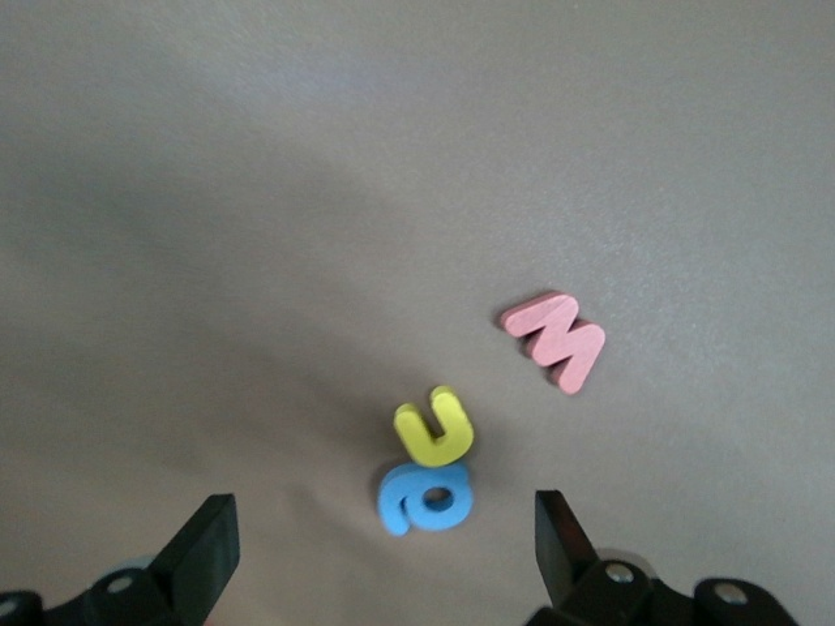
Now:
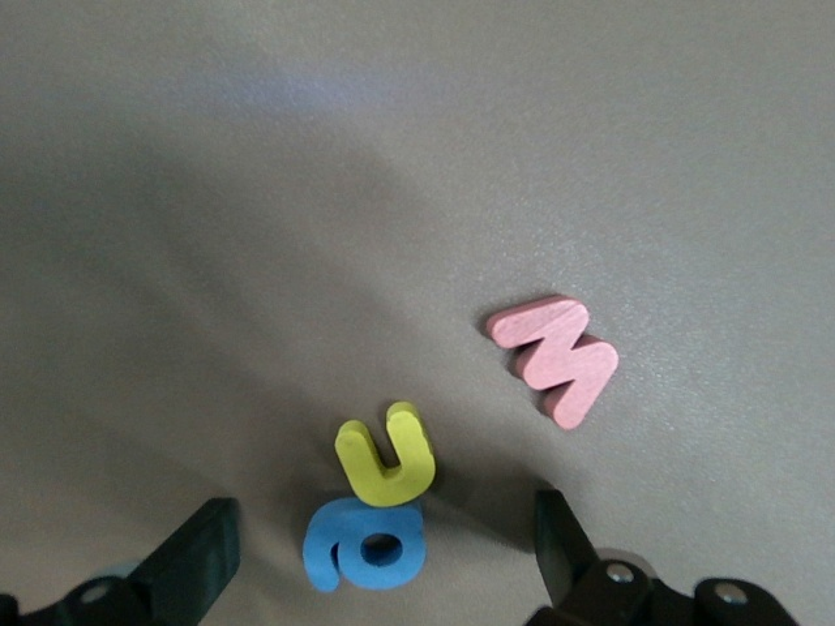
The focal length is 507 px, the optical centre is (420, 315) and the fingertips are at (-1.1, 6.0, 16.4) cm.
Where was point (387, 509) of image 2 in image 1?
[439, 468]
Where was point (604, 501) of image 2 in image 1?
[607, 447]
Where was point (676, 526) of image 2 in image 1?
[667, 461]
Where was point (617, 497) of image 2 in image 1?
[617, 442]
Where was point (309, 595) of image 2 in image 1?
[387, 539]
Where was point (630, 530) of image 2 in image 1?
[631, 466]
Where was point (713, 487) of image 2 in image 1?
[694, 427]
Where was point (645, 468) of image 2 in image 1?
[636, 418]
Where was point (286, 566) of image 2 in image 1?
[365, 518]
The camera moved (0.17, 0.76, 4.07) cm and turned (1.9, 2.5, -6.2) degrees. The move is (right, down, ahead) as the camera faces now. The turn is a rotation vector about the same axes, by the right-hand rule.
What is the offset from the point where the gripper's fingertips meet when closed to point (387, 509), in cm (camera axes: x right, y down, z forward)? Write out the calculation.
Same point in image 1: (439, 468)
Lens distortion: small
Corrected for the turn = (439, 468) rotated by (-1.9, -2.5, 6.2) degrees = (399, 486)
Shift in y = 486 - 509 = -23 px
Pixels from centre = 486 - 315 = 171 px
Depth = (focal length · move down - pixels from centre · move ahead) / shift = (507 · 0.76 - 171 · 4.07) / (-23) = (385.32 - 695.97) / (-23) = -310.65 / (-23) = 13.5 cm
Right of the camera = (x - centre x) · depth / focal length = (387 - 420) · 13.5 / 507 = -0.9 cm
Down from the camera = (y - centre y) · depth / focal length = (509 - 315) · 13.5 / 507 = 5.2 cm
From the fingertips = (right, down, depth) - fingertips = (-0.9, 5.2, 13.5) - (-1.1, 6.0, 16.4) = (0.2, -0.8, -2.9) cm
Is that point where the fingertips would close? maybe
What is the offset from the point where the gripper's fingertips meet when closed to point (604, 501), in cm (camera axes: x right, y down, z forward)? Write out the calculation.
Same point in image 1: (607, 447)
Lens distortion: small
Corrected for the turn = (607, 447) rotated by (-1.9, -2.5, 6.2) degrees = (568, 481)
Shift in x = 568 - 604 = -36 px
Pixels from centre = 568 - 420 = 148 px
Depth = (focal length · move right - pixels from centre · move ahead) / shift = (507 · 0.17 - 148 · 4.07) / (-36) = (86.19 - 602.36) / (-36) = -516.17 / (-36) = 14.3 cm
Right of the camera = (x - centre x) · depth / focal length = (604 - 420) · 14.3 / 507 = 5.2 cm
Down from the camera = (y - centre y) · depth / focal length = (501 - 315) · 14.3 / 507 = 5.2 cm
From the fingertips = (right, down, depth) - fingertips = (5.2, 5.2, 14.3) - (-1.1, 6.0, 16.4) = (6.3, -0.8, -2.1) cm
Is that point where the fingertips would close? no
